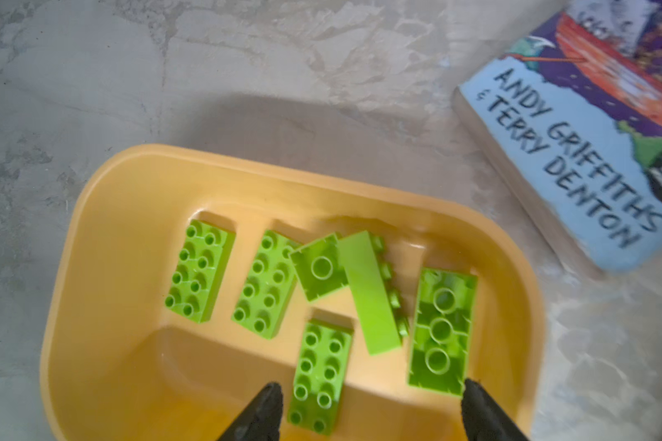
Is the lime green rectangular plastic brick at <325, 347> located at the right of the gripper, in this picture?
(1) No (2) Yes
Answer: 1
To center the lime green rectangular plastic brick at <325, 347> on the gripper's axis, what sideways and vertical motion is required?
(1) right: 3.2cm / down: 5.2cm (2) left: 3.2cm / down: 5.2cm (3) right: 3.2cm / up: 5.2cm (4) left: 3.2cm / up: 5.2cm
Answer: 2
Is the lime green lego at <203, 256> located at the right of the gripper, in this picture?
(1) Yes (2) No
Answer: 2
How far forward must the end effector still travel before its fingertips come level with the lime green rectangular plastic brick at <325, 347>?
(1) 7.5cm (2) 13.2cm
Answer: 1
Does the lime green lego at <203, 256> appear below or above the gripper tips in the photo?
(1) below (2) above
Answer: 2
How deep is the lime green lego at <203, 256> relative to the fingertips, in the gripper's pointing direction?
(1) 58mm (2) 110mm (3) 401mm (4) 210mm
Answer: 2
